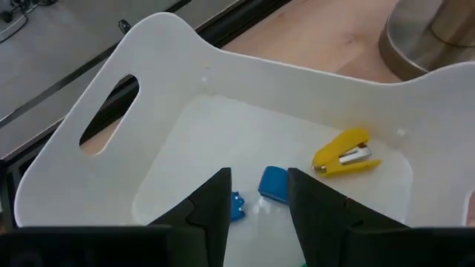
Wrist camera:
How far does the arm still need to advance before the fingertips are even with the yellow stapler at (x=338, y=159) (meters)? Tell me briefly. The gripper's remaining advance to be level with the yellow stapler at (x=338, y=159) is 0.042 meters.
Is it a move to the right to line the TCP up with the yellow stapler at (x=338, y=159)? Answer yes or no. yes
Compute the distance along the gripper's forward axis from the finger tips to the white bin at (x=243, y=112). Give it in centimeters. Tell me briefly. The approach-axis offset between the TCP and the white bin at (x=243, y=112) is 9.5 centimeters.
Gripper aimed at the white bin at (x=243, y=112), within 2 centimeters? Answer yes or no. yes
